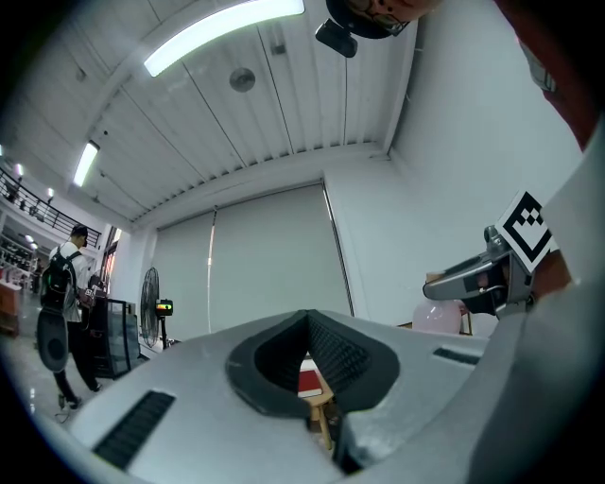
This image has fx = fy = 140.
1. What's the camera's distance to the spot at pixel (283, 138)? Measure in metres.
1.618
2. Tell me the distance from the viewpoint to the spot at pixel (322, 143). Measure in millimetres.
1761
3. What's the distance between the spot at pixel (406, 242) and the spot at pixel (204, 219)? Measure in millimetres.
2898
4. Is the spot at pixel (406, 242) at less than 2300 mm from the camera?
Yep.
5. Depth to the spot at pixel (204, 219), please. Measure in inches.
83.1
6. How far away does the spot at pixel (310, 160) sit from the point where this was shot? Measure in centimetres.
178.9
